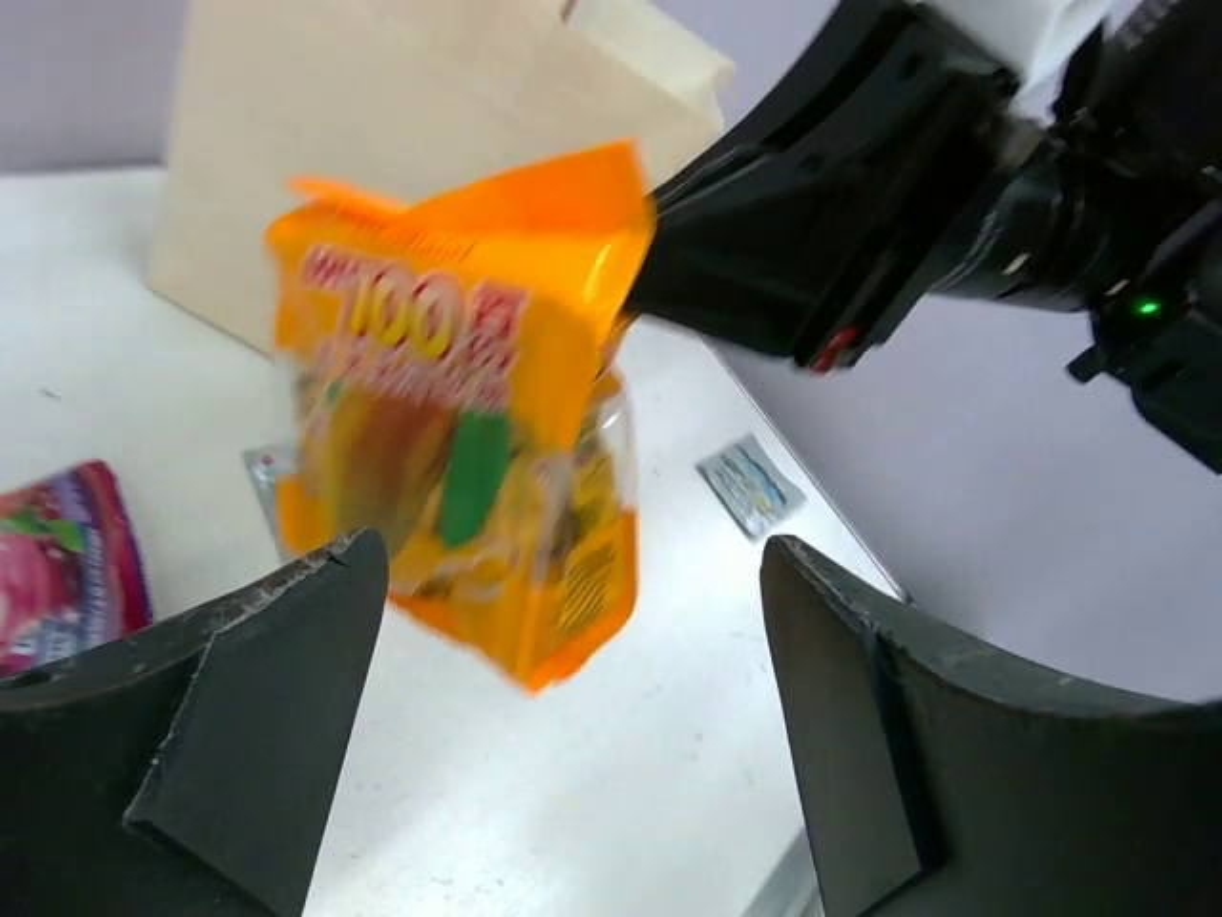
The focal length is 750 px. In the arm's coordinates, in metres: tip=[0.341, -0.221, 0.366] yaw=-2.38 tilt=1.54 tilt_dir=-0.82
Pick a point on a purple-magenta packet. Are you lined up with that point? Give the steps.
Purple-magenta packet: pixel (67, 564)
Where the gripper would land if it went straight down: (238, 845)
Gap right in the image ≈ -0.122 m
Gap up in the image ≈ 0.108 m
Image right, in the arm's axes = (cos(yaw), sin(yaw)) = (cos(-2.38), sin(-2.38)) = (-0.724, -0.690)
Image up, in the arm's axes = (-sin(yaw), cos(yaw)) = (0.690, -0.724)
Move = gap right × image right + gap up × image up = -0.122 × (-0.724, -0.690) + 0.108 × (0.690, -0.724) = (0.163, 0.006) m
Target = tip + move = (0.341, -0.221) + (0.163, 0.006) = (0.504, -0.215) m
Distance to move = √(0.163² + 0.006²) = 0.163 m
Lined up (within 0.02 m)? 0.163 ≥ 0.02, so no
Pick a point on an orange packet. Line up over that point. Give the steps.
Orange packet: pixel (459, 421)
Where the gripper would land if it went straight down: (238, 845)
Gap right in the image ≈ -0.013 m (as if seen from straight overhead; perspective puts the point's pixel right of the landing spot)
Gap up in the image ≈ 0.061 m
Image right, in the arm's axes = (cos(yaw), sin(yaw)) = (cos(-2.38), sin(-2.38)) = (-0.724, -0.690)
Image up, in the arm's axes = (-sin(yaw), cos(yaw)) = (0.690, -0.724)
Move = gap right × image right + gap up × image up = -0.013 × (-0.724, -0.690) + 0.061 × (0.690, -0.724) = (0.052, -0.035) m
Target = tip + move = (0.341, -0.221) + (0.052, -0.035) = (0.393, -0.256) m
Distance to move = √(0.052² + (-0.035)²) = 0.063 m
Lined up before moving (within 0.02 m)? 0.063 ≥ 0.02, so no
